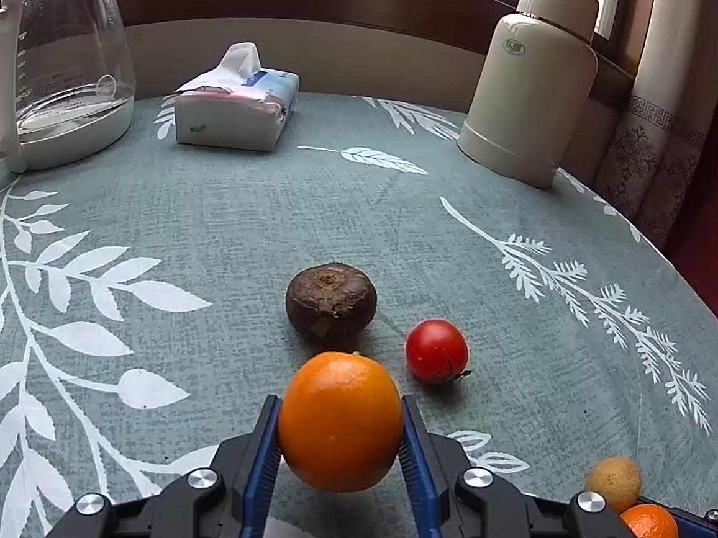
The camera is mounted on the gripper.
**how wide the red cherry tomato at <435, 349> is (centimetres)?**
Approx. 2.7 cm.

**How about the orange at <342, 413>, does it exceed 8 cm across?**
No.

**Quick one: the red cherry tomato at <435, 349> or the orange at <342, 413>, which is farther out from the camera?**
The red cherry tomato.

